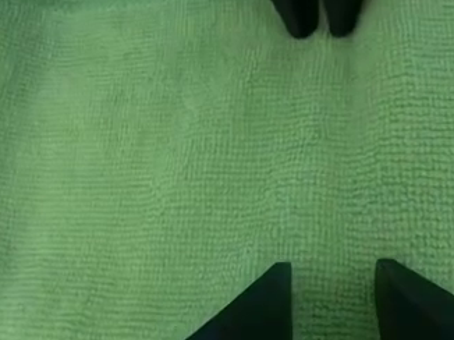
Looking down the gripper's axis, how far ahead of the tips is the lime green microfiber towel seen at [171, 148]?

4.6 centimeters

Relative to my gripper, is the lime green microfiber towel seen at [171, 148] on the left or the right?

Left

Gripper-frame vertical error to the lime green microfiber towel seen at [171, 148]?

2.2 centimeters up

